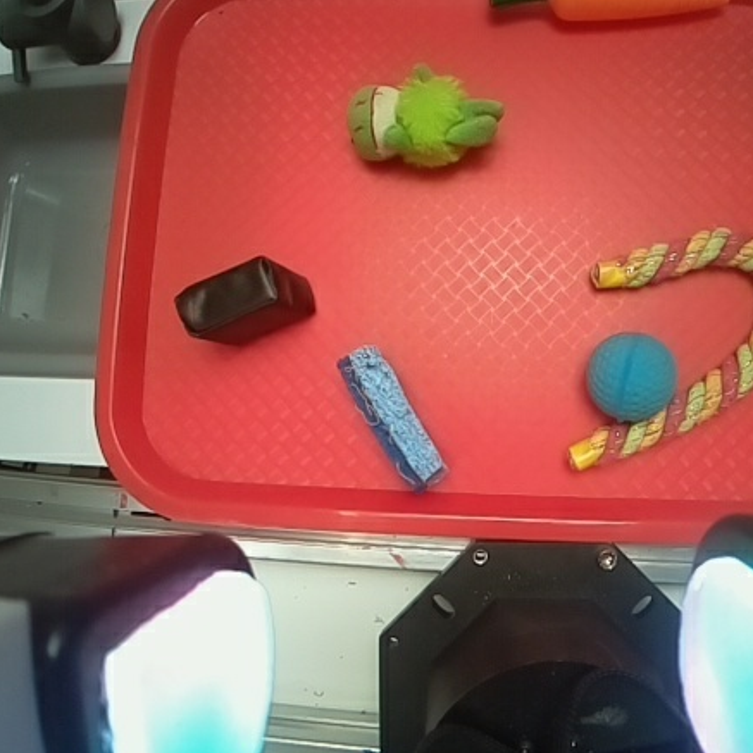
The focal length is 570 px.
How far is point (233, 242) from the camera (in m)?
0.30
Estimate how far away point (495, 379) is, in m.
0.29
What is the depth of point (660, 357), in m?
0.26
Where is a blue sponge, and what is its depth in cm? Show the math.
Position in the image: (392, 417)
Edges: (355, 352), (429, 485)
Size in pixels = √((429 − 355)² + (485 − 352)²) = 152 px
Actual size ≈ 7.1 cm
Depth = focal length × actual size ÷ size in pixels = 570 × 7.1 ÷ 152 = 26.6 cm
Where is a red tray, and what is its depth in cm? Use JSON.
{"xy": [521, 486], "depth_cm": 28.7}
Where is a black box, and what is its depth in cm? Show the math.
Position in the image: (247, 300)
Edges: (186, 328), (304, 277)
Size in pixels = √((304 − 186)² + (328 − 277)²) = 129 px
Actual size ≈ 6.0 cm
Depth = focal length × actual size ÷ size in pixels = 570 × 6.0 ÷ 129 = 26.5 cm
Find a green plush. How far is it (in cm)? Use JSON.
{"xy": [426, 121], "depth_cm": 26.8}
